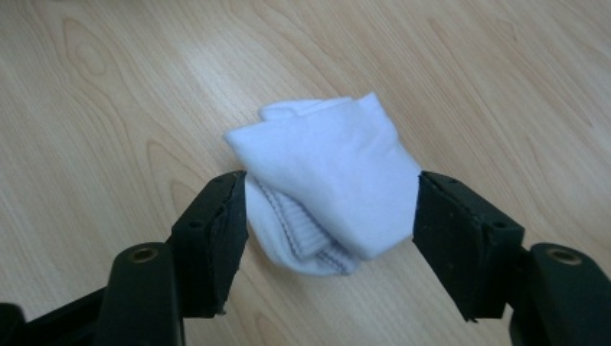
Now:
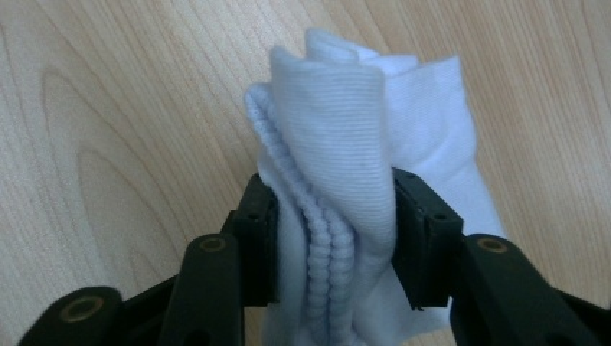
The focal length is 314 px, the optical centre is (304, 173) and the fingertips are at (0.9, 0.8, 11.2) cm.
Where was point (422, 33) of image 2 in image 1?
[359, 85]
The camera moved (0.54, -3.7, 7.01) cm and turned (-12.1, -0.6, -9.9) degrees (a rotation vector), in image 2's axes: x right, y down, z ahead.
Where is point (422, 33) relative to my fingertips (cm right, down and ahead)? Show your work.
Match in image 1: (359, 85)
Lens distortion: small
With the camera's turn undone = (359, 85) rotated by (12.1, 0.6, 9.9) degrees = (389, 20)
Parallax in x = 389 - 422 = -33 px
Pixels from centre = 389 - 304 = 85 px
Depth = (focal length · move right - pixels from centre · move ahead) / parallax = (314 · 0.54 - 85 · 7.01) / (-33) = (169.56 - 595.85) / (-33) = -426.29 / (-33) = 12.9 cm
Right of the camera = (x - centre x) · depth / focal length = (422 - 304) · 12.9 / 314 = 4.8 cm
Down from the camera = (y - centre y) · depth / focal length = (33 - 173) · 12.9 / 314 = -5.8 cm
From the fingertips = (right, down, depth) - fingertips = (4.8, -5.8, 12.9) - (0.9, 0.8, 11.2) = (3.9, -6.6, 1.7) cm
Between the fingers? no
